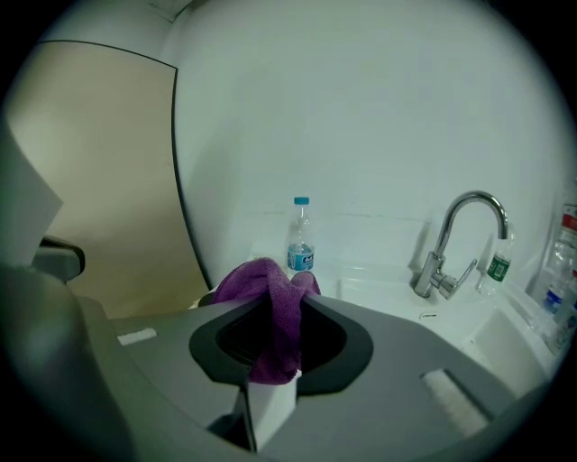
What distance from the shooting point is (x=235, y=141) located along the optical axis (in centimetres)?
36.3

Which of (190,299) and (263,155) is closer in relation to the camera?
(263,155)

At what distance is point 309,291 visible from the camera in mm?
97

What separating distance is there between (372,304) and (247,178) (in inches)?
18.57

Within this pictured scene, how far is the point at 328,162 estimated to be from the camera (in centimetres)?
30.4

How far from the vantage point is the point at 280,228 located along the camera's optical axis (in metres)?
0.391

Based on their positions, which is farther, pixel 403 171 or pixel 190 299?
pixel 190 299

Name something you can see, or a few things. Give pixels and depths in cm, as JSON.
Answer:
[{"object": "cloth", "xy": [287, 314], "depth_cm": 8.8}]

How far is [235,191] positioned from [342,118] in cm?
36.2

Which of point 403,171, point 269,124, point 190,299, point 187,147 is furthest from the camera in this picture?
point 190,299

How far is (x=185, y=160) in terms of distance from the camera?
0.452 metres

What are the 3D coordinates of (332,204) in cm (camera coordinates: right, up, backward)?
(10.9, 6.0, -32.8)

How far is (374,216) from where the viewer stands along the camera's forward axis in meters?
0.301

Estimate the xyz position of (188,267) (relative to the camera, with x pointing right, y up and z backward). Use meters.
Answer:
(-0.434, -0.170, -0.503)

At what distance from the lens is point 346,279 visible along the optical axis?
0.340 metres

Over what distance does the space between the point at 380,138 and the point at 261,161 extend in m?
0.308

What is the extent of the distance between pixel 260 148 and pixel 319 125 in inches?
6.71

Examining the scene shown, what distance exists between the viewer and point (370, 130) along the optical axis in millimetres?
249
